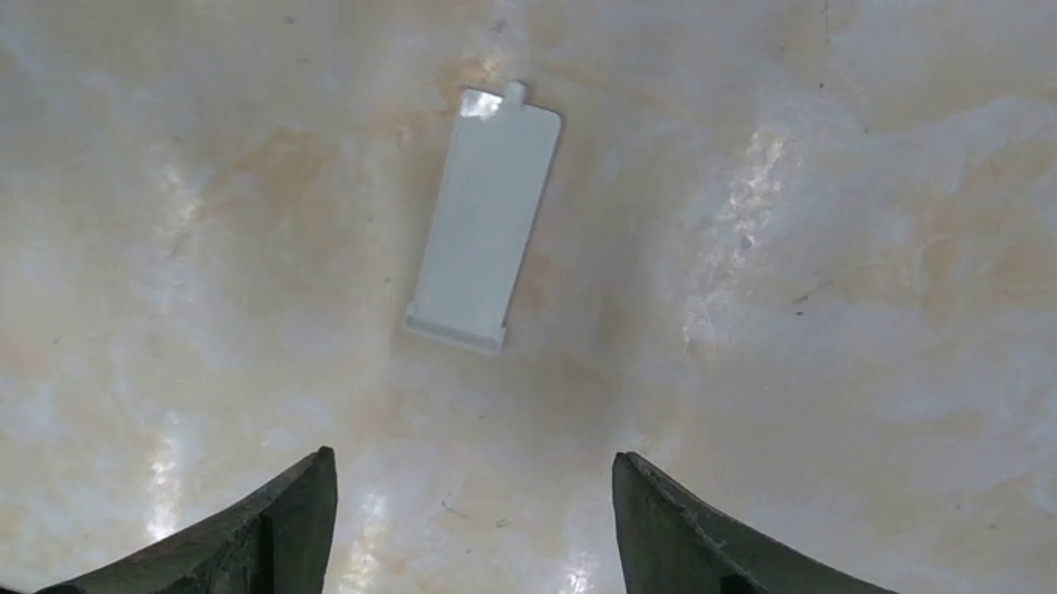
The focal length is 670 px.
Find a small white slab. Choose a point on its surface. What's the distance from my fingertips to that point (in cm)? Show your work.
Where the fingertips would meet: pixel (473, 466), depth ≈ 14.9 cm
Small white slab: pixel (506, 131), depth ≈ 15.6 cm
Forward = object depth - fingertip depth = 15.6 - 14.9 = 0.7 cm
Right of the fingertips ≈ 0.8 cm
Down from the fingertips ≈ -7.7 cm
Straight-line distance = √(forward² + right² + down²) = √(0.7² + 0.8² + (-7.7)²) = 7.8 cm
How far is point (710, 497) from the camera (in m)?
0.19
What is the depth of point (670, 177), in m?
0.16
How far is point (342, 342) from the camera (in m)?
0.18
